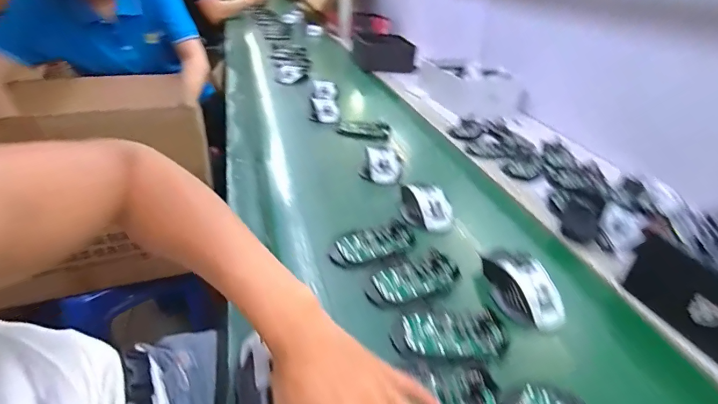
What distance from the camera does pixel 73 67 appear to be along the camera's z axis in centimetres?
107.7

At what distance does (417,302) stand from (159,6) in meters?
1.03

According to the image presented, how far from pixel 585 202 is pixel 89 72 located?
3.973ft

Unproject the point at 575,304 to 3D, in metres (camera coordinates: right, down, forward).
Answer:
(0.444, 0.209, 0.829)

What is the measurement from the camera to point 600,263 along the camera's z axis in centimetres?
53.6

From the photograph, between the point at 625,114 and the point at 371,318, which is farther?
the point at 625,114

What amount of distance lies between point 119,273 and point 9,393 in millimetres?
608

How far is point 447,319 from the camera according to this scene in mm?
430

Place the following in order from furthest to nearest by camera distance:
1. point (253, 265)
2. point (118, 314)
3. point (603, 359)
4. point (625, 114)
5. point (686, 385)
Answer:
point (625, 114)
point (118, 314)
point (603, 359)
point (686, 385)
point (253, 265)

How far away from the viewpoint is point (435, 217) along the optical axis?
1.923 feet

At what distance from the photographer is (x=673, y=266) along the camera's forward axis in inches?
20.92

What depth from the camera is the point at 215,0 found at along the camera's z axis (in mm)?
1907

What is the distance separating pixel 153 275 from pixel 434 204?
0.62 metres

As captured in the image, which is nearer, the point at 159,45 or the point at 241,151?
the point at 241,151

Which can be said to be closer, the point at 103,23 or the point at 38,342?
the point at 38,342

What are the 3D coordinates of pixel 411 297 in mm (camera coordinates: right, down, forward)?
(60, 107, 458)

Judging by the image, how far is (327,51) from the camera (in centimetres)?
161.1

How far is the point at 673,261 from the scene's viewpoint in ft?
1.74

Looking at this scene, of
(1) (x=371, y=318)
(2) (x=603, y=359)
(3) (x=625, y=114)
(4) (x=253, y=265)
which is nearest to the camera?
(4) (x=253, y=265)

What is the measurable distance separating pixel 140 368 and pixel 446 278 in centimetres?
35.0

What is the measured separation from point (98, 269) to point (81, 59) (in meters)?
0.59

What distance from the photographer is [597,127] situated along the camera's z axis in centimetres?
109.9

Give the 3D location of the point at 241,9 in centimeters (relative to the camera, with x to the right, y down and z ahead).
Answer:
(-57.5, -94.5, 201.5)
